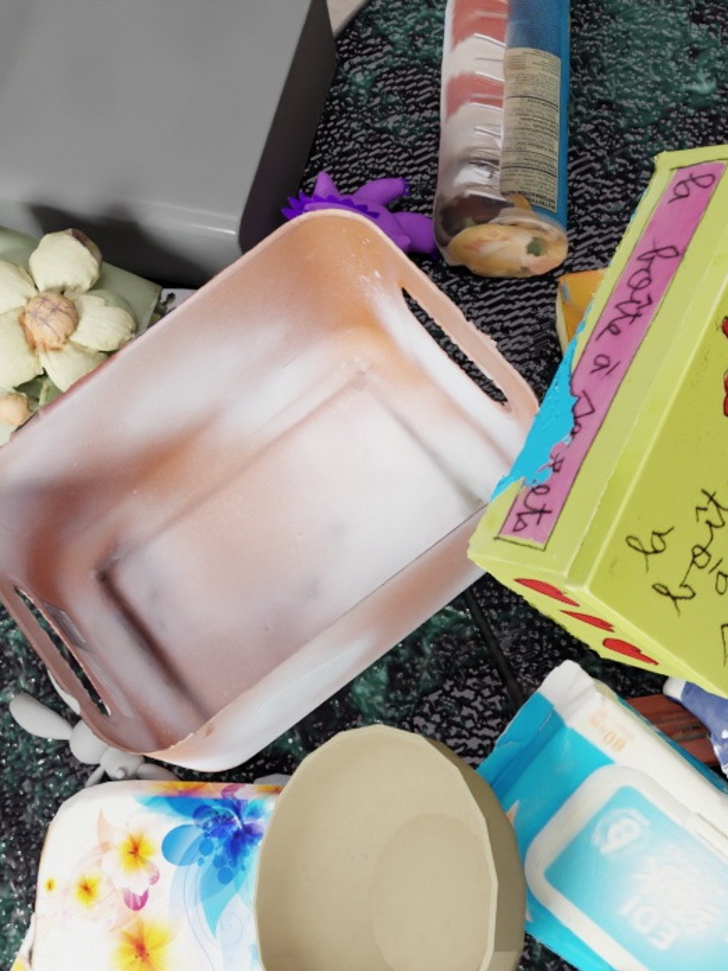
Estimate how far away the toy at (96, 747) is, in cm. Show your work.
Edges: (14, 693), (171, 780)
Real size: about 10.1 cm
Size in the image = sqrt((171 - 14)^2 + (780 - 693)^2) = 179 px
Focal length: about 1280 px
Depth = focal length * real size / size in the image = 1280 * 10.1 / 179 = 72.2 cm
